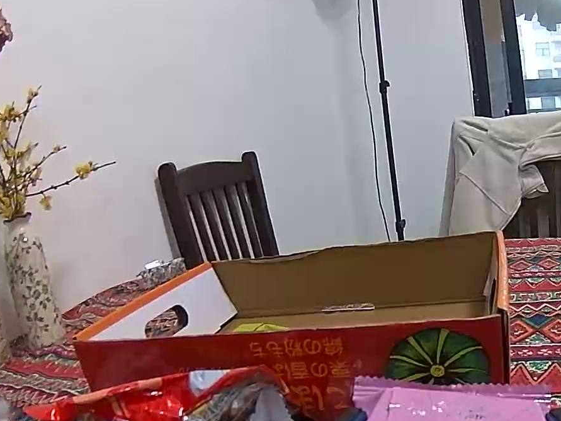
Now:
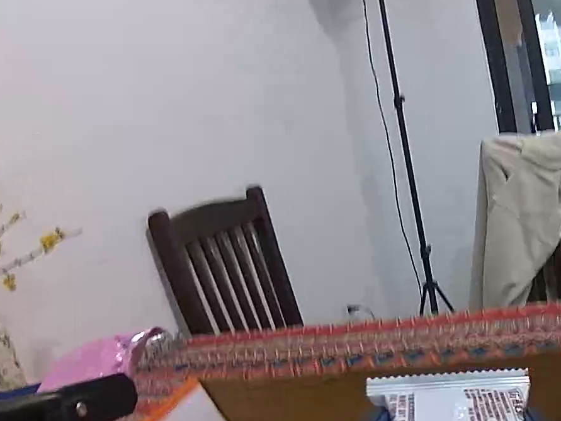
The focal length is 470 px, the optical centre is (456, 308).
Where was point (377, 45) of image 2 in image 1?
[367, 34]
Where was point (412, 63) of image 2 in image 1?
[398, 52]
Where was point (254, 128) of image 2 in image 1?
[252, 101]
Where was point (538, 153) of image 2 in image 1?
[502, 133]
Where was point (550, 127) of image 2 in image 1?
[518, 114]
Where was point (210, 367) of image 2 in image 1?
hidden
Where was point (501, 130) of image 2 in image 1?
[475, 115]
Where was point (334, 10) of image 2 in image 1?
[332, 0]
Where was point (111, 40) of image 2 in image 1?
[136, 12]
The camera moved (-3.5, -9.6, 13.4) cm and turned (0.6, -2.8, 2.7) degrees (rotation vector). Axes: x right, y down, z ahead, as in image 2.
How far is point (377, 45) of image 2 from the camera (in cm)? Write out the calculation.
In image 1: (367, 34)
Lens distortion: too large to triangulate
Estimated depth ≈ 151.4 cm
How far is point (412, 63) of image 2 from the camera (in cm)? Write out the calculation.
In image 1: (398, 52)
Lens distortion: too large to triangulate
Estimated depth ≈ 160.1 cm
